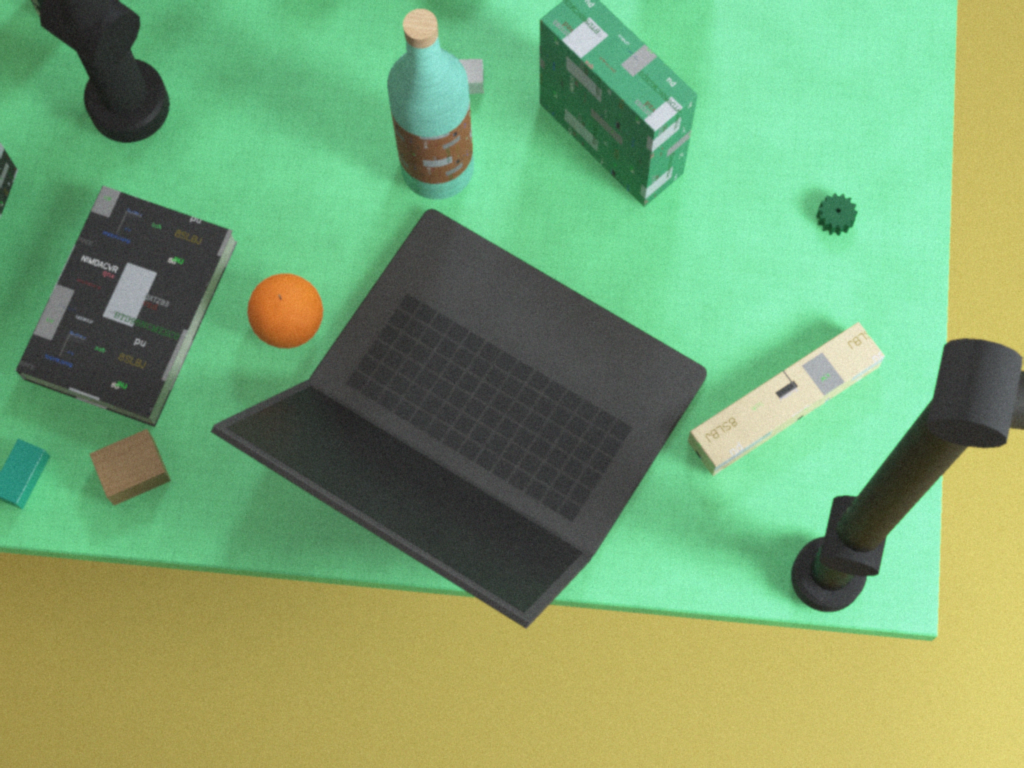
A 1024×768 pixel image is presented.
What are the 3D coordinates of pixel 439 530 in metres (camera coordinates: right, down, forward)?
(-0.065, 0.132, 1.699)

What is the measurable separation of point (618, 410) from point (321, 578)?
0.332 m

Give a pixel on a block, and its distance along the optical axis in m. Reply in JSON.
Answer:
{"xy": [474, 75], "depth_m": 1.950}

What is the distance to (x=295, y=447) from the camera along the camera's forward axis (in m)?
1.714

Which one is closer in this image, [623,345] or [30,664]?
[623,345]

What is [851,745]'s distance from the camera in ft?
8.615

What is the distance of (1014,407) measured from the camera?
1244 millimetres

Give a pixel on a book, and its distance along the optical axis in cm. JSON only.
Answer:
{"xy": [127, 306], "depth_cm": 187.3}

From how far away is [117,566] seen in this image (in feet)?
8.911

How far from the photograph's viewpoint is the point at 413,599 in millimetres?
2696

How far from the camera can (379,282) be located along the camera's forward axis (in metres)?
1.898

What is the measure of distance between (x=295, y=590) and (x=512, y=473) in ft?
3.093

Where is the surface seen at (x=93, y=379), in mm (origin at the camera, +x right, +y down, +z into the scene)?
(-409, -4, 1851)

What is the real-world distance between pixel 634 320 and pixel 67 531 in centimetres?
59.4

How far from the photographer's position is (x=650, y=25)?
1.995m

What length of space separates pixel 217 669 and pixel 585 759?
532mm

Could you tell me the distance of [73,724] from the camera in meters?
2.648

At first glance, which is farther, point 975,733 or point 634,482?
point 975,733
